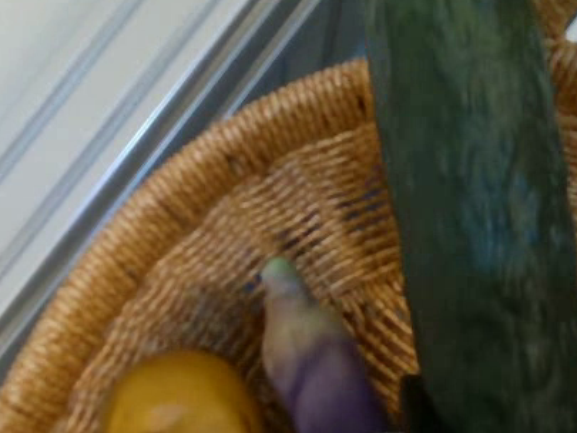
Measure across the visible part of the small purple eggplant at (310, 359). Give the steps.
Real size ≈ 3.0 cm
Endpoints: (271, 380), (353, 338)
Size in pixels = sqrt((353 - 271)^2 + (380 - 338)^2) = 92 px
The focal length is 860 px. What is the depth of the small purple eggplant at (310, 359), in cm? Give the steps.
Depth = focal length * real size / size in pixels = 860 * 3.0 / 92 = 28.0 cm
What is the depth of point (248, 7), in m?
0.387
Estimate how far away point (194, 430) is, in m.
0.246
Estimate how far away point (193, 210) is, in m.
0.262
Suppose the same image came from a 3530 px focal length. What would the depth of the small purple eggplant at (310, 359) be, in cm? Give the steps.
Depth = focal length * real size / size in pixels = 3530 * 3.0 / 92 = 115.1 cm
